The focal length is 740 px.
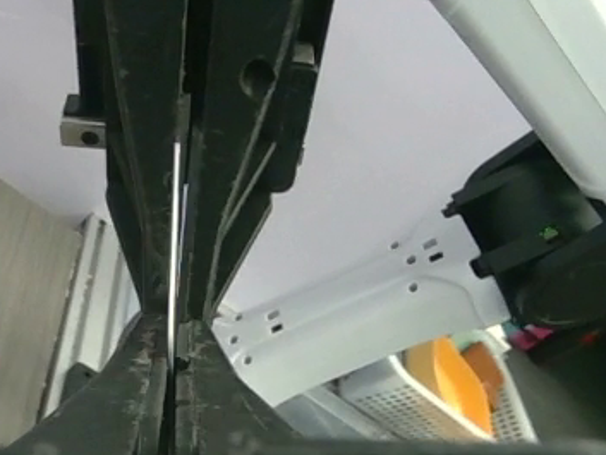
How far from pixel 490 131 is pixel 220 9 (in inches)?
24.77

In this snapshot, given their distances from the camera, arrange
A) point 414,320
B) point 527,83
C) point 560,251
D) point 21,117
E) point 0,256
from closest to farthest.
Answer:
point 527,83 < point 560,251 < point 414,320 < point 0,256 < point 21,117

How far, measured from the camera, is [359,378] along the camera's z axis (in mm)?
908

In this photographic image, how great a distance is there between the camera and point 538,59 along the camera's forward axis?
332mm

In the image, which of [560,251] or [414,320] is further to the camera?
[414,320]

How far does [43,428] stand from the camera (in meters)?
0.083

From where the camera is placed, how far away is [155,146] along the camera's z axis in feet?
0.596

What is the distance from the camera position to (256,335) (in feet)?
1.512

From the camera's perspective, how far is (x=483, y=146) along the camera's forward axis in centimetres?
78.1

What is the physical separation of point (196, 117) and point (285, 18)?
1.27 inches

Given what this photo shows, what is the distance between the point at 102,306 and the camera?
69.3 centimetres

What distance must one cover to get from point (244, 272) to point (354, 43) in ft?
0.929

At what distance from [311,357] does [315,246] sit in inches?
14.99

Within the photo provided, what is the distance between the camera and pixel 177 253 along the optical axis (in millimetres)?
186

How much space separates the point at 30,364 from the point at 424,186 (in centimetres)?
43.8

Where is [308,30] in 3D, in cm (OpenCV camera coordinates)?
(0.1, -5.7, 21.9)

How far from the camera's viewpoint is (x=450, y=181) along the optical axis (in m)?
0.800

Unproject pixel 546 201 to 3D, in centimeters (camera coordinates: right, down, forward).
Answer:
(12.3, -1.3, 40.6)

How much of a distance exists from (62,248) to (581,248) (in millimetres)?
482

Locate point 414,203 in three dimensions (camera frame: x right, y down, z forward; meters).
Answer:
(0.114, -0.025, 0.812)

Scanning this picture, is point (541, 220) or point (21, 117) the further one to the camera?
point (21, 117)

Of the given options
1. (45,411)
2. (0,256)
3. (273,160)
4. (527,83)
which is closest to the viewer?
(273,160)

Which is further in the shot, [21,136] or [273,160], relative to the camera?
[21,136]
